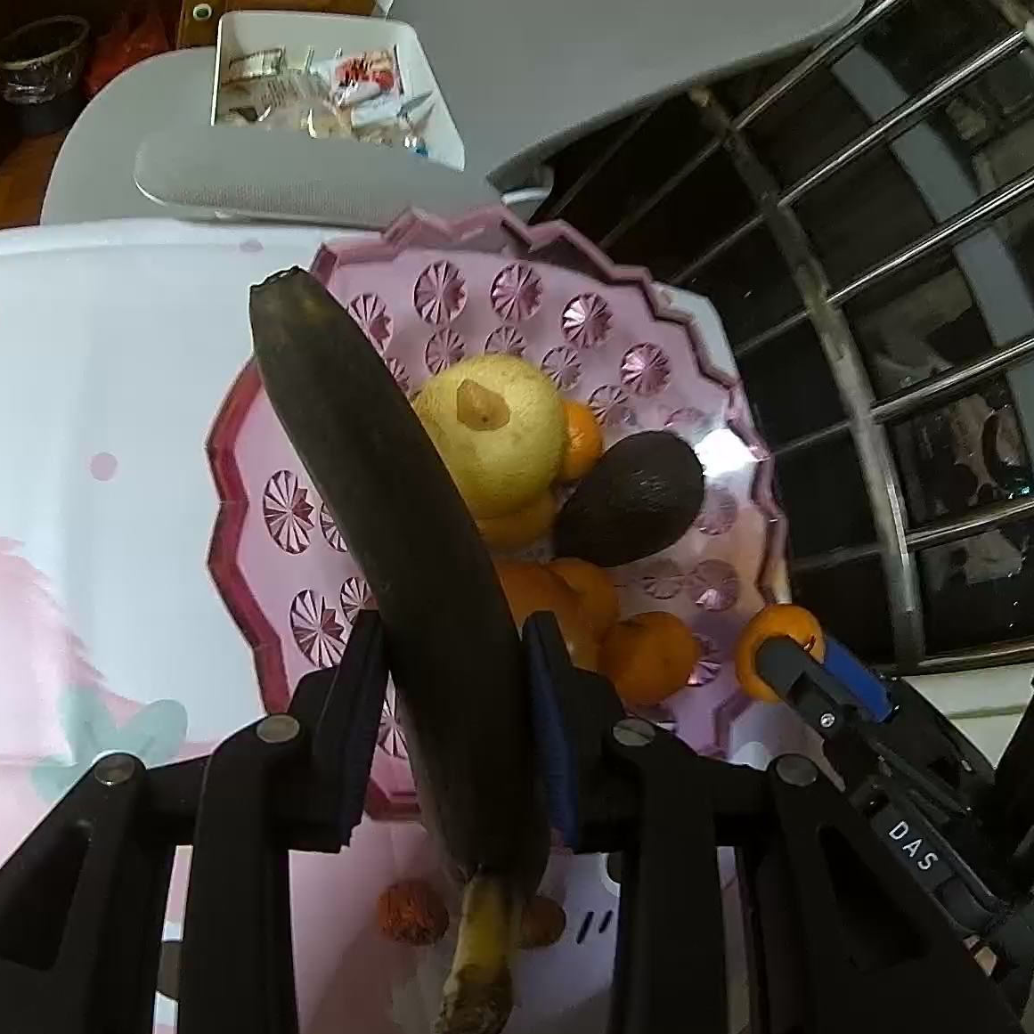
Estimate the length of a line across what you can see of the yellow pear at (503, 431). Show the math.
Real span ≈ 6.4 cm
Endpoints: (464, 360), (538, 495)
Span in the image = √((538 - 464)² + (495 - 360)²) = 154 px
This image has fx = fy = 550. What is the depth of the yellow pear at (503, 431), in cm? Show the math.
Depth = focal length × real span / span in the image = 550 × 6.4 / 154 = 22.9 cm
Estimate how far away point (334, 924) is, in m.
0.188
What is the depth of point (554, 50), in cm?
34.3
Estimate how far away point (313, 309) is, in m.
0.105
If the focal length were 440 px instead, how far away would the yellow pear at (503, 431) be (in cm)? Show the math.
Depth = focal length × real span / span in the image = 440 × 6.4 / 154 = 18.3 cm
